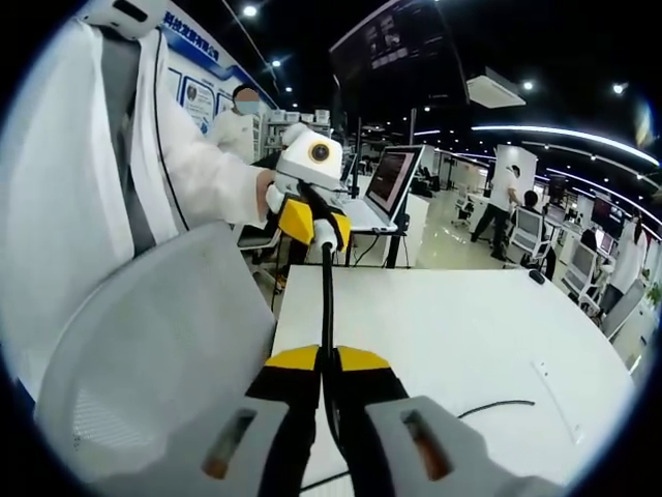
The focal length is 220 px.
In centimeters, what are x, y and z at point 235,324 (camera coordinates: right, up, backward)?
(-15.4, -12.1, -31.4)

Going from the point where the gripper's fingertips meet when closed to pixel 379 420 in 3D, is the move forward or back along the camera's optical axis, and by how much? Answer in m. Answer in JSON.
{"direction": "back", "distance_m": 0.077}

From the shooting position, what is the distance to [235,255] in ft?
1.165

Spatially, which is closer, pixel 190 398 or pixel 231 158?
pixel 190 398

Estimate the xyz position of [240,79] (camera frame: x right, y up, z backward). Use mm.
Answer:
(-1257, 2376, -2147)

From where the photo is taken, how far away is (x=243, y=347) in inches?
12.38

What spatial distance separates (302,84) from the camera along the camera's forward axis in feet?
10.592

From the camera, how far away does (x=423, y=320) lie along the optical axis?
0.458 metres

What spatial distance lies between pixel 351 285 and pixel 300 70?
12.653 ft

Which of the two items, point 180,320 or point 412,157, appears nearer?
point 180,320

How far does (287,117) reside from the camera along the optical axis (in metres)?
3.591

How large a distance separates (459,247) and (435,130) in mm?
3450

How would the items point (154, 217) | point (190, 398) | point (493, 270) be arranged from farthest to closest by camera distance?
1. point (493, 270)
2. point (154, 217)
3. point (190, 398)

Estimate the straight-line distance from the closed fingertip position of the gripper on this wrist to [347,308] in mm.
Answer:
375

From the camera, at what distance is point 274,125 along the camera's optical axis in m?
3.575

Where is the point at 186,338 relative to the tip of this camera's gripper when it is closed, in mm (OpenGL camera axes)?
(-189, -51, -93)

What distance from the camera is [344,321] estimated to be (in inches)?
17.69

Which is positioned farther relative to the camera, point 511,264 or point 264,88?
point 264,88

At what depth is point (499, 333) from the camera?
1.292 feet

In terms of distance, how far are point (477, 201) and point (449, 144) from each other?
2.354 meters

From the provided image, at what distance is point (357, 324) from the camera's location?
1.452ft

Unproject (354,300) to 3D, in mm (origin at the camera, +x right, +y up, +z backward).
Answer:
(57, -124, -517)

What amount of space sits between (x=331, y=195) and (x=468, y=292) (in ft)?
1.811

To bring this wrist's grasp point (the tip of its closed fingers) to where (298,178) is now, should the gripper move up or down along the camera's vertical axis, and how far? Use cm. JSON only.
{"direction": "up", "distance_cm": 15.2}

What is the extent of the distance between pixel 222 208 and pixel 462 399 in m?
0.517

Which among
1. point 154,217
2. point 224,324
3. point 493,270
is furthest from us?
point 493,270

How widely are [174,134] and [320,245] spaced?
328 mm
